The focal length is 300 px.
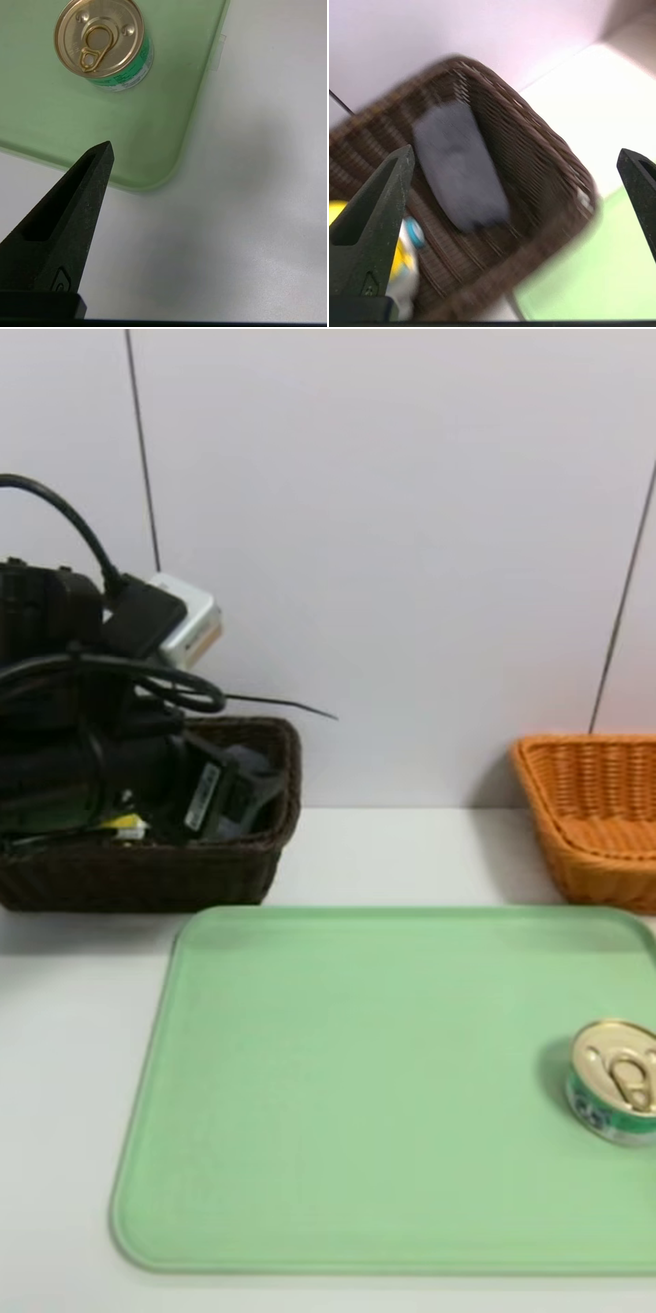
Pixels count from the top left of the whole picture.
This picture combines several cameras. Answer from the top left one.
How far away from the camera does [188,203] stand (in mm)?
225

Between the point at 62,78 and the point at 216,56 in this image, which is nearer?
the point at 216,56

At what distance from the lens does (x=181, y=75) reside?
235 mm

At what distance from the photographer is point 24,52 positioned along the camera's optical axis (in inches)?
10.50

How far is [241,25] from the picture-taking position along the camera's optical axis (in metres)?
0.230

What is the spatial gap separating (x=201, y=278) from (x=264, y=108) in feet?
0.448

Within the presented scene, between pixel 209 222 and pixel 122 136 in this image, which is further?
pixel 122 136

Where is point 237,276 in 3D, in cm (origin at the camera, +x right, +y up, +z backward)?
(5.5, -8.4, -21.1)

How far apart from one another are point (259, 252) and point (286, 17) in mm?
184

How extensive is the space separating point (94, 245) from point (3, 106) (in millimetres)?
141

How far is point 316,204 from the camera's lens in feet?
0.669

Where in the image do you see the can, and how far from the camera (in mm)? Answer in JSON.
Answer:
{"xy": [102, 41], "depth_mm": 213}

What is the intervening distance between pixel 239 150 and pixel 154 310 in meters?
0.136

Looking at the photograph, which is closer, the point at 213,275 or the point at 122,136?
the point at 213,275

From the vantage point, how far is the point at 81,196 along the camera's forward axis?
0.296ft

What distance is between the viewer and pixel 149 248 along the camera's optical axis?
227mm

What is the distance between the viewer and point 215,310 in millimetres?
212

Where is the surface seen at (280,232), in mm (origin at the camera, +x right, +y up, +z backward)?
(86, -51, -208)
